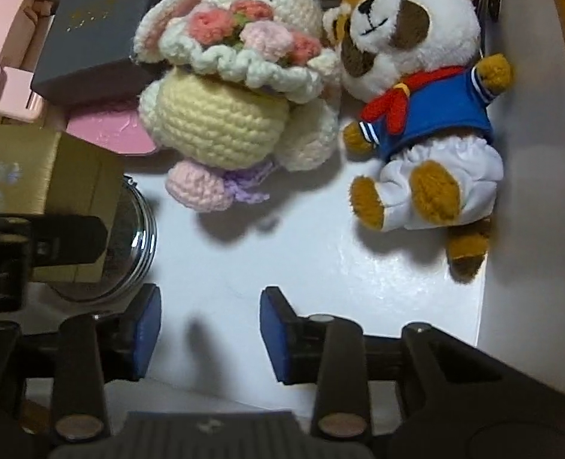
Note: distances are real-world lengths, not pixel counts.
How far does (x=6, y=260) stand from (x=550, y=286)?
0.139m

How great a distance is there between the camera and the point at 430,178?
13.6 centimetres

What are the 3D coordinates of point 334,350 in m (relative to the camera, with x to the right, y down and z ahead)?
(0.011, 0.024, 0.087)

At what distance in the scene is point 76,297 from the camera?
215 millimetres

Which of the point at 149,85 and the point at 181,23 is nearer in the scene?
the point at 181,23

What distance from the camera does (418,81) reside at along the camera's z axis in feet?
0.520

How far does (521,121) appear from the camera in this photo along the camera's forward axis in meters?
0.136

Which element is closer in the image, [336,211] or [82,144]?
[82,144]

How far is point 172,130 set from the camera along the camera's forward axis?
0.160m

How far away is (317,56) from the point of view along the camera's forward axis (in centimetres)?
16.1

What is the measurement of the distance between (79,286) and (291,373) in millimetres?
158

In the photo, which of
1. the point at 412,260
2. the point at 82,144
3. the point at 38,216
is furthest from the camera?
the point at 412,260

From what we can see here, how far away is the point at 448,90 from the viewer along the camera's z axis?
15.3 cm

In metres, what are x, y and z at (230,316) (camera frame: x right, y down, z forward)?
(-0.024, 0.041, 0.205)

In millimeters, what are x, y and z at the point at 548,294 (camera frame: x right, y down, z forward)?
(66, 17, 96)

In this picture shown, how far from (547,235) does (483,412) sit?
62mm

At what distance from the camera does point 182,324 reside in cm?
20.9

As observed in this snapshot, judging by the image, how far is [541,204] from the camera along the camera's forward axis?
11.0cm

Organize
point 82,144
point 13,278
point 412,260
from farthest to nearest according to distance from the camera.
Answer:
point 412,260 > point 82,144 > point 13,278

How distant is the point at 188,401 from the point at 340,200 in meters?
0.115

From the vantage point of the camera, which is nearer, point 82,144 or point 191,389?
point 82,144

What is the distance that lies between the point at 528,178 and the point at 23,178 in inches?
6.98

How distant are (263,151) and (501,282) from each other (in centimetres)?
10.2
